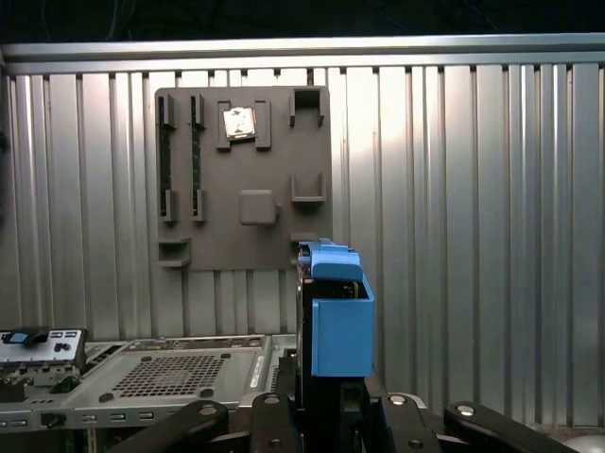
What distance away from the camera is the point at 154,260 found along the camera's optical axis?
454 millimetres

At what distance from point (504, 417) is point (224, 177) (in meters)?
0.390

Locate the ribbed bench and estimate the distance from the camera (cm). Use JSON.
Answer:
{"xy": [454, 189], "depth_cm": 45.8}

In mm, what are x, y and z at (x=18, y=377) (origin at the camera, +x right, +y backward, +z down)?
(-253, -330, 131)

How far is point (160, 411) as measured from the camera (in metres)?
0.283

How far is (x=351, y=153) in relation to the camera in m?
0.454

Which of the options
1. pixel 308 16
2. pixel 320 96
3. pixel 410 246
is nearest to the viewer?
pixel 320 96

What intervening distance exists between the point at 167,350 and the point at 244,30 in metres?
1.184

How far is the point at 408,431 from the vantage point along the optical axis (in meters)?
0.091

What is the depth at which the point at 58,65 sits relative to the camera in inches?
17.48

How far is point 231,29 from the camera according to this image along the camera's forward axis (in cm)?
126.0

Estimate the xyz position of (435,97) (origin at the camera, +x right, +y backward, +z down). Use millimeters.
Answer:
(162, -455, -164)

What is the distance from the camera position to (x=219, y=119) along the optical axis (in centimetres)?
43.2

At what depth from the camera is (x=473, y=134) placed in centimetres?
45.7

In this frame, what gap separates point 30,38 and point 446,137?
4.835ft

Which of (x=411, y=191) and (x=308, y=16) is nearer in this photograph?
(x=411, y=191)

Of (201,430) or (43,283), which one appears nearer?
(201,430)

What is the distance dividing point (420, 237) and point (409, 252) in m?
0.023
